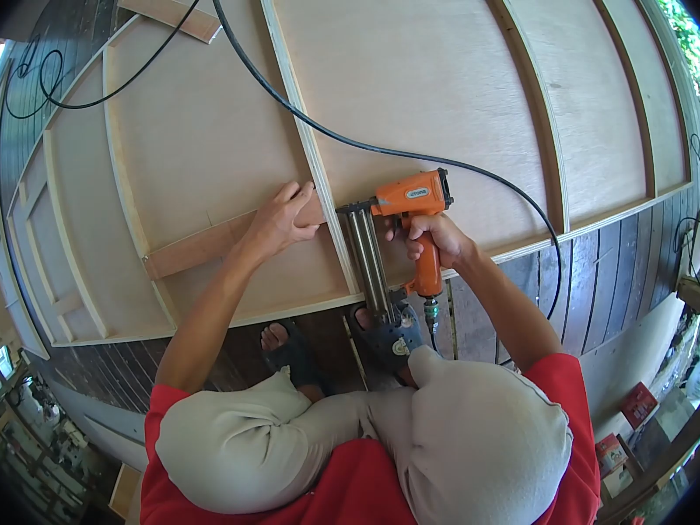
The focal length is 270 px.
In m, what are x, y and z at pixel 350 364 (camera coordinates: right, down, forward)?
(0.001, 0.227, 0.570)

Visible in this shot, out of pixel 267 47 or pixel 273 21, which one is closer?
pixel 273 21

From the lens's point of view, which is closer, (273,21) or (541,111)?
(273,21)

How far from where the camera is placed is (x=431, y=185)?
361 millimetres

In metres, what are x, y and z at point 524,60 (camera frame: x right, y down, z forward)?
(0.331, -0.374, 0.314)

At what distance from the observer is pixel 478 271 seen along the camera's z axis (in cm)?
35.4

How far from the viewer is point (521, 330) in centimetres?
29.7

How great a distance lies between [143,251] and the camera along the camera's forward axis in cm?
46.7

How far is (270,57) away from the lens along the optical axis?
34.8cm

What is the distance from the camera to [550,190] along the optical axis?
0.40 m

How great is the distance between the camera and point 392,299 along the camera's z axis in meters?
0.45

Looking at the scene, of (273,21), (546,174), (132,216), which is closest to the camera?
(273,21)

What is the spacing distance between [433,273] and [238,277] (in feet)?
0.95

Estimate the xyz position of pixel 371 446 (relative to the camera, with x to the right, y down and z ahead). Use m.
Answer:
(0.024, 0.210, 0.252)

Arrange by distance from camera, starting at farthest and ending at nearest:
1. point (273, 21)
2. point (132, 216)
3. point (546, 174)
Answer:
1. point (132, 216)
2. point (546, 174)
3. point (273, 21)

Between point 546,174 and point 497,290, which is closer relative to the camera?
point 497,290

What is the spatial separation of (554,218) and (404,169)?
0.32 meters

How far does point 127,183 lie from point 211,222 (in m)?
0.26

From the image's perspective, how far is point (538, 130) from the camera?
1.189ft

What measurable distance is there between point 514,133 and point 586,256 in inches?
13.81

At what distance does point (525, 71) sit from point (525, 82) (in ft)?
0.09

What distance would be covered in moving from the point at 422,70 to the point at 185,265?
56.2 cm

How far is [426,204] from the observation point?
373mm
